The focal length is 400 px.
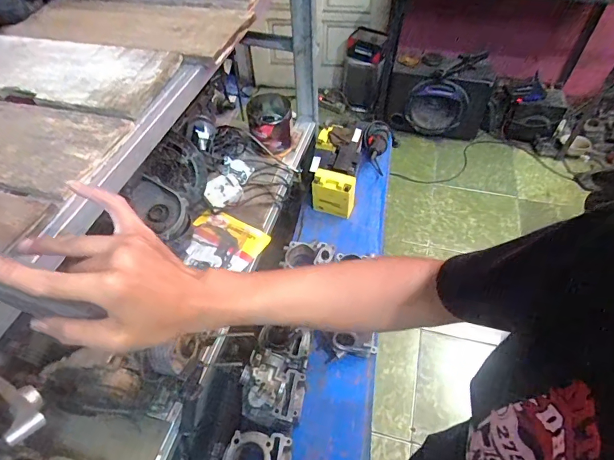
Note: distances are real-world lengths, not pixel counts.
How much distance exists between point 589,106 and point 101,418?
2193mm

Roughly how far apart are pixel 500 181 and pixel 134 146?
1.75m

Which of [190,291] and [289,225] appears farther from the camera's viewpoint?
[289,225]

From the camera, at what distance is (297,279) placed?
38.2cm

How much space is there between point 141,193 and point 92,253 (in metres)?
0.76

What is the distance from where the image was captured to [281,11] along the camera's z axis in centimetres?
201.3

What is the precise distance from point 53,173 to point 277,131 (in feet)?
2.80

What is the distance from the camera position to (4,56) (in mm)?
653

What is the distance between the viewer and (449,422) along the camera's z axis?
51.35 inches

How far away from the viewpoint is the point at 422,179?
1.92 m

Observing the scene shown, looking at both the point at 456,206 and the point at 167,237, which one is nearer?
the point at 167,237

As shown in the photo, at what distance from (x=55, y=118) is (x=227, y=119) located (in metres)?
0.98

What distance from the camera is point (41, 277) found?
0.28 meters

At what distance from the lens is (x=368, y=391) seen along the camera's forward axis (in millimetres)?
929

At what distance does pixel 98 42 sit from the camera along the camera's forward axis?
66.9cm

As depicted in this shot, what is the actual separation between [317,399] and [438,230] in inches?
42.18

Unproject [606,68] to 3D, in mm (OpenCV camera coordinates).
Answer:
(1364, -735, 1813)

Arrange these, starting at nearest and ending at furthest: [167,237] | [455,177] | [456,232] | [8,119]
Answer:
1. [8,119]
2. [167,237]
3. [456,232]
4. [455,177]

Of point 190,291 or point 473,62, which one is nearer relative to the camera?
point 190,291

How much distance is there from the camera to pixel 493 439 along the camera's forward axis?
33.0cm

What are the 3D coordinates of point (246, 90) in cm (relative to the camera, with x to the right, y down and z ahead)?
(-35.5, -82.6, 237.9)

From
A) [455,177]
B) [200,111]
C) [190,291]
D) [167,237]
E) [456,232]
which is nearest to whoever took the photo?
[190,291]

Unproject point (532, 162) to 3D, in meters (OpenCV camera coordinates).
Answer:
(1.074, -0.321, 1.900)
